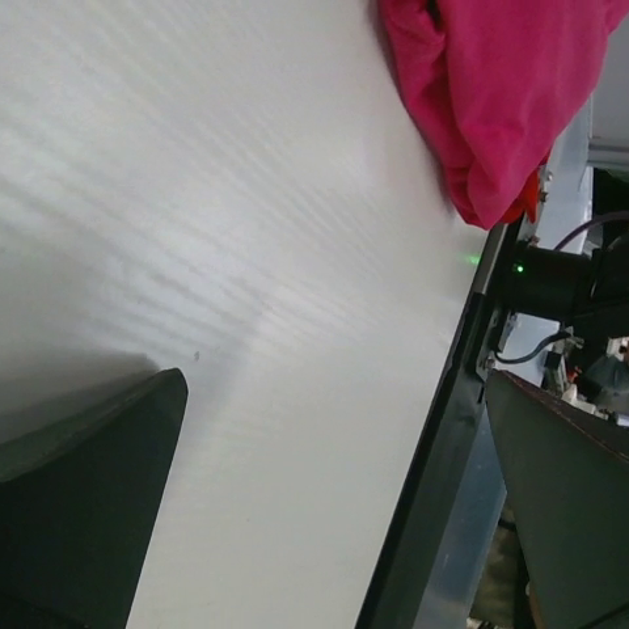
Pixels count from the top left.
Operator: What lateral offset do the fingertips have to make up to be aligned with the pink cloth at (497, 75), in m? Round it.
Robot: 0.07 m right.
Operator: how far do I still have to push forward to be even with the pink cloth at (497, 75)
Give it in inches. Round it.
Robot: Approximately 6 in.
